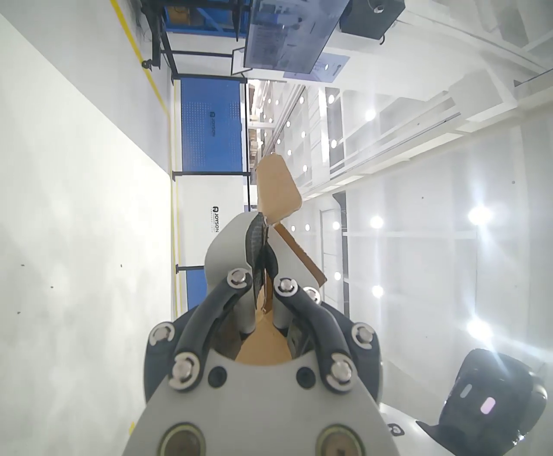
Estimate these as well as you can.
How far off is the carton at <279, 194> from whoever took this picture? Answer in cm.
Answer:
about 14.0 centimeters
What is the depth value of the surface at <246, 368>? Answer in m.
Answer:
about 0.060 meters
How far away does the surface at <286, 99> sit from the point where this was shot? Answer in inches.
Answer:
about 203.1 inches
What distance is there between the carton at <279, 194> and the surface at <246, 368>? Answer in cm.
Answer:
about 10.5 centimeters
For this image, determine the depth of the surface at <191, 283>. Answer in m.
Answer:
about 3.039 meters
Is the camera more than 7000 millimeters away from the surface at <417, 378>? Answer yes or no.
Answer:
no
